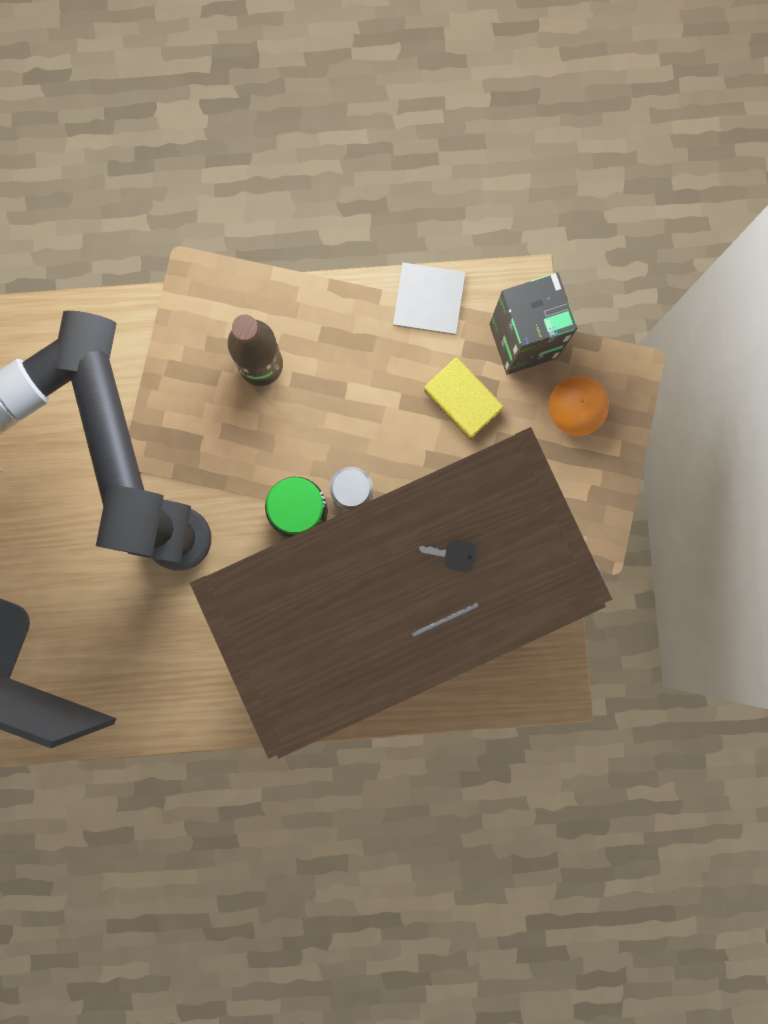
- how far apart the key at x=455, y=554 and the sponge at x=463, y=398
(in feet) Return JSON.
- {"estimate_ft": 2.2}
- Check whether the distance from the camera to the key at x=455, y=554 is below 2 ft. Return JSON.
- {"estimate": false}
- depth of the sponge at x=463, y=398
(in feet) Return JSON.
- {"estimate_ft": 6.0}
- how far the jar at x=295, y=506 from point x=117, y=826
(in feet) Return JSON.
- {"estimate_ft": 3.7}
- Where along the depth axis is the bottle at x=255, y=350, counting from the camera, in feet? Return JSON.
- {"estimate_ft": 5.5}
